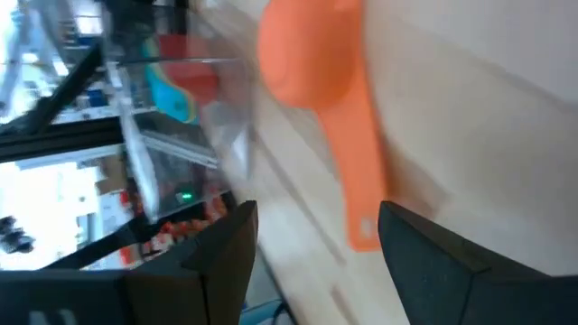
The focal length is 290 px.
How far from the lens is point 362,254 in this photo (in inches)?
5.45

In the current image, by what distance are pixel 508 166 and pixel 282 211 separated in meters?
0.148

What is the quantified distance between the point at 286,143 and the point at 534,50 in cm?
12.7

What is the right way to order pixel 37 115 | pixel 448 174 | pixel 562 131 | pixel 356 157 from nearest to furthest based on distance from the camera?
1. pixel 562 131
2. pixel 448 174
3. pixel 356 157
4. pixel 37 115

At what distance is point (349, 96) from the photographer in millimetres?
118

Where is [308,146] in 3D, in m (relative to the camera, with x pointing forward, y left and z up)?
(0.158, -0.008, 0.009)

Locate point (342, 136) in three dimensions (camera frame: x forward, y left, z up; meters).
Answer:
(0.127, -0.022, 0.012)

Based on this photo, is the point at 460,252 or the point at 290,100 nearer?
the point at 460,252

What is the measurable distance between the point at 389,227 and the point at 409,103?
41 millimetres

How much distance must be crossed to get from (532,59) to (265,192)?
180mm

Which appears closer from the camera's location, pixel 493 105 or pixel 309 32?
pixel 493 105

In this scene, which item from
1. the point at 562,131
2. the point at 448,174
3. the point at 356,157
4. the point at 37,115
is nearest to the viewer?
the point at 562,131

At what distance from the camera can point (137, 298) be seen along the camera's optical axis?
0.037 m

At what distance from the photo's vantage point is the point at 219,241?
0.239ft

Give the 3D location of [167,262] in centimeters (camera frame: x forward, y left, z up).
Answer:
(6.3, 2.7, -2.1)

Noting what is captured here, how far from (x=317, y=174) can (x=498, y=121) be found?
92mm

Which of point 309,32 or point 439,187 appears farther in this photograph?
point 309,32

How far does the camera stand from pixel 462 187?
8.8 centimetres

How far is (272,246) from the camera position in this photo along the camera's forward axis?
0.786 feet

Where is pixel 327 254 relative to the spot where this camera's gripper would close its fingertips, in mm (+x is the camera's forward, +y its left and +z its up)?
(57, -9, -33)

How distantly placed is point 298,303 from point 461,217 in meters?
0.166

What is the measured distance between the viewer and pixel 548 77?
64 mm

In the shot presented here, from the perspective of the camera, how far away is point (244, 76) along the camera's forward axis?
208 millimetres

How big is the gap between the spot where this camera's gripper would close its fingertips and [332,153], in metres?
0.038

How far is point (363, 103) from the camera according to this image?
0.111 metres

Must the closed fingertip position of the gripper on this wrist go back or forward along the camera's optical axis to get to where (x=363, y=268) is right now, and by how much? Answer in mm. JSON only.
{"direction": "forward", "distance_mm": 31}

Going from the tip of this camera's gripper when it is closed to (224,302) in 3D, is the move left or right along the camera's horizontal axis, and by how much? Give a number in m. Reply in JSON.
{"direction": "left", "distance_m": 0.027}
